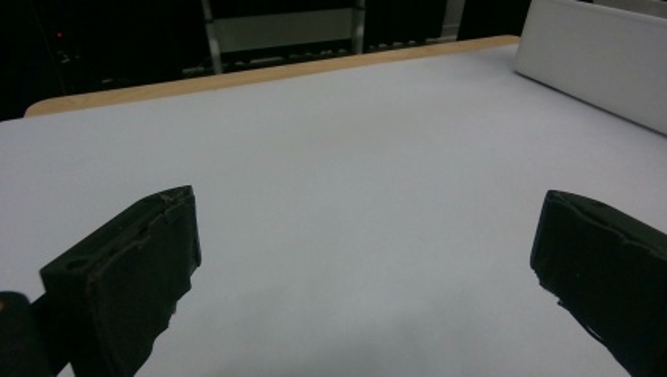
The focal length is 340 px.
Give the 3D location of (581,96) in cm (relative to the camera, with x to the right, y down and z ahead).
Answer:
(28.3, -10.4, 38.4)

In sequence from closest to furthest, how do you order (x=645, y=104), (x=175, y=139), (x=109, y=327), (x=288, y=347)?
(x=109, y=327) → (x=288, y=347) → (x=175, y=139) → (x=645, y=104)

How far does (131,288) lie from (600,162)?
1.171 ft

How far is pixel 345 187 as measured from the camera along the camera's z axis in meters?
0.255

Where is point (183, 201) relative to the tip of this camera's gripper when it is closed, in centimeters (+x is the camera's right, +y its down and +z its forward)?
(-4.6, -0.3, -3.3)

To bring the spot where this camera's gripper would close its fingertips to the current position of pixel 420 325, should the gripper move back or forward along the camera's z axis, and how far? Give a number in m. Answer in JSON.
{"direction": "forward", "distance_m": 0.058}

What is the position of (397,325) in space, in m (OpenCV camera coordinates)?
(0.033, 0.069, 0.170)

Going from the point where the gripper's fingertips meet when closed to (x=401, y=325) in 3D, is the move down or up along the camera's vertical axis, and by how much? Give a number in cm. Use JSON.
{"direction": "down", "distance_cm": 6.3}

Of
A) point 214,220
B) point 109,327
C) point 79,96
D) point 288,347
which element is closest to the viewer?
point 109,327

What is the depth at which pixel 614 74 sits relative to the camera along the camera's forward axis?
1.148 ft

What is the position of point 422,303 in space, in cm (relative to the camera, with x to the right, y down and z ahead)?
(4.8, 6.2, 18.1)

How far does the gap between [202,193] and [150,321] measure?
186 millimetres

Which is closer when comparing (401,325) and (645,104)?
(401,325)

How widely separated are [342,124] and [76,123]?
0.815 ft

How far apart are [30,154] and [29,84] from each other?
115.5cm

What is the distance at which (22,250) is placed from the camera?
0.653 ft

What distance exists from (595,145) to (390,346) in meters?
0.291

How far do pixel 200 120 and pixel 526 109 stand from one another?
13.45 inches

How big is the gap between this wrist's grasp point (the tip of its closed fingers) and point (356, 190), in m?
0.140

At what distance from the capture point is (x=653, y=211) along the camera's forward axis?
0.246 meters

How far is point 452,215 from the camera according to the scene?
23.4 cm

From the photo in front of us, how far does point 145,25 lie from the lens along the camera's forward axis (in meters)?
1.451

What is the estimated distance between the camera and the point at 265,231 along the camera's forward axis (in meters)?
0.217

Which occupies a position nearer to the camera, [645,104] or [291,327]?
[291,327]

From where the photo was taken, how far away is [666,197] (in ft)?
0.849

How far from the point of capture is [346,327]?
0.169 meters

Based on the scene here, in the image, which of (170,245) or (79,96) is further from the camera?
(79,96)
